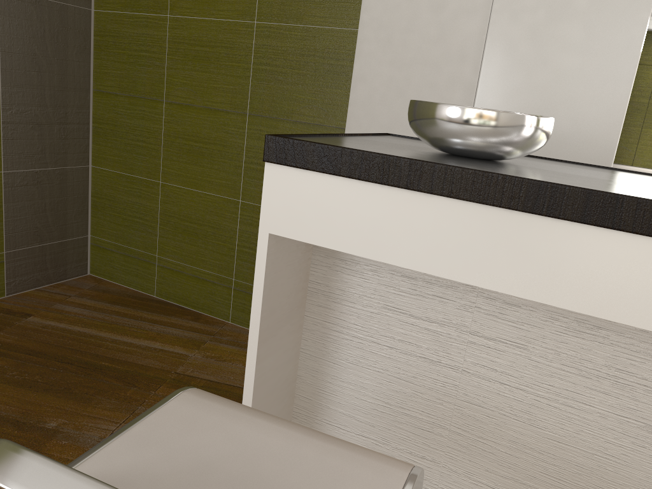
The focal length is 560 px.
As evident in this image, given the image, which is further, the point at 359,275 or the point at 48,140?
the point at 48,140

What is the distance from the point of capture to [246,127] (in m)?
2.72

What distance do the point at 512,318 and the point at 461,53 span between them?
4.55ft

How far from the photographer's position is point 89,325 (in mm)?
2753

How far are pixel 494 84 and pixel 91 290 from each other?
93.4 inches

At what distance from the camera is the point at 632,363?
42.1 inches

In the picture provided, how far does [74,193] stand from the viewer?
3.18 m

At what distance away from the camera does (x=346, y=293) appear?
1.32 metres

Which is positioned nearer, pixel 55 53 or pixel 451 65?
pixel 451 65

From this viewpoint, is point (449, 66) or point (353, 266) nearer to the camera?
point (353, 266)

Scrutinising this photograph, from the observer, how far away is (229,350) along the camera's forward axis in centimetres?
268

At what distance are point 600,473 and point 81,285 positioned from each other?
2866mm

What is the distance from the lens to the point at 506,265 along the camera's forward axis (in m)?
0.94

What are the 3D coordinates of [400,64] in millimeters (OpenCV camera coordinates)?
(305, -741, 2325)

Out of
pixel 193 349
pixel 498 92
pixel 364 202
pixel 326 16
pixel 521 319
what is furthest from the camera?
pixel 193 349

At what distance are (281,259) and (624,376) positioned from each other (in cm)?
72

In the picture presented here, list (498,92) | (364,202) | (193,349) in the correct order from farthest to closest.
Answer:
1. (193,349)
2. (498,92)
3. (364,202)

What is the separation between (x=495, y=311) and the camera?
1.17 m

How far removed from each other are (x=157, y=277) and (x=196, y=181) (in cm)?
63

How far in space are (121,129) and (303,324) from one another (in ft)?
7.09

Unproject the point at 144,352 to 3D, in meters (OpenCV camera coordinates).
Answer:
(-0.82, 0.49, 2.55)

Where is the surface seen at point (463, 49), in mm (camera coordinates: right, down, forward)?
(535, -761, 2201)

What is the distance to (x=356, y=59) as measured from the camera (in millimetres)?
2406
